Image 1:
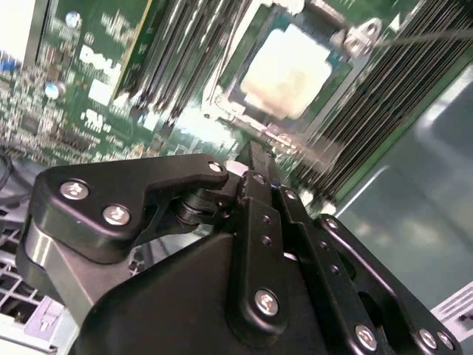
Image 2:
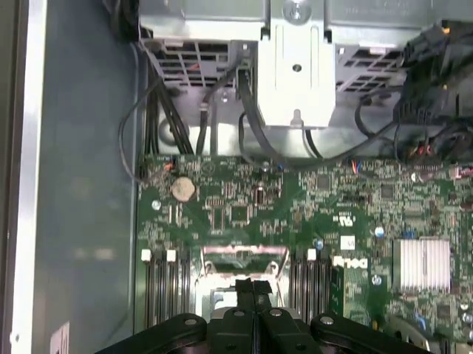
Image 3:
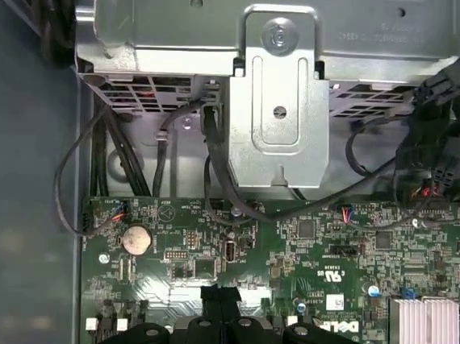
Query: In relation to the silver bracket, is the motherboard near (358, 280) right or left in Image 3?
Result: right
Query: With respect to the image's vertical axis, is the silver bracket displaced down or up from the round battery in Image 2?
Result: up
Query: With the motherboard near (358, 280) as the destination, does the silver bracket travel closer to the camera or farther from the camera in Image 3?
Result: farther
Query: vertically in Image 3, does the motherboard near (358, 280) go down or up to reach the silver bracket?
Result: up
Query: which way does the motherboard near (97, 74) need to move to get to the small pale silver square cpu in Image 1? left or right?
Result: right
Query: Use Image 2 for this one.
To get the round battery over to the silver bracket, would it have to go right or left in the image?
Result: right
